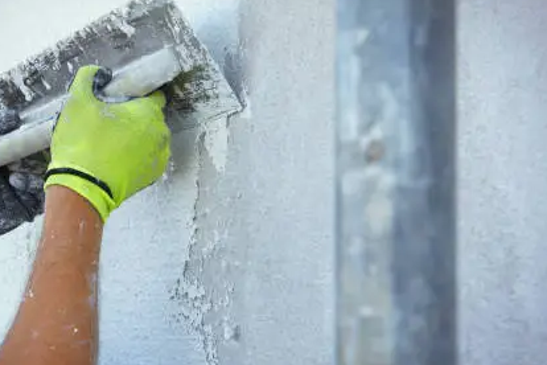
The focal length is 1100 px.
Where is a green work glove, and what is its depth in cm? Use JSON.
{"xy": [107, 143], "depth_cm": 109.3}
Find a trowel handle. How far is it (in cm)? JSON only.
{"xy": [114, 91], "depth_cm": 113.3}
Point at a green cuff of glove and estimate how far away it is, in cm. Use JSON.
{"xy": [83, 188], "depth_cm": 108.0}
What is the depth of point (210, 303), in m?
1.14
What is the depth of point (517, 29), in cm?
96.3
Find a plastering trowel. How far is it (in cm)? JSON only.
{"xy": [134, 65], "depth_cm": 114.5}
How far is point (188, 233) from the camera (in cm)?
116.7
